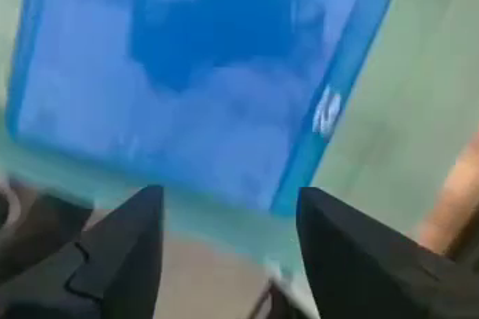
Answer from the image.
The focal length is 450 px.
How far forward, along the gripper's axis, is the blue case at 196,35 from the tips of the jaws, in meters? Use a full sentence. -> Along the gripper's pointing direction, the blue case at 196,35 lies ahead of the fingertips by 0.149 meters.
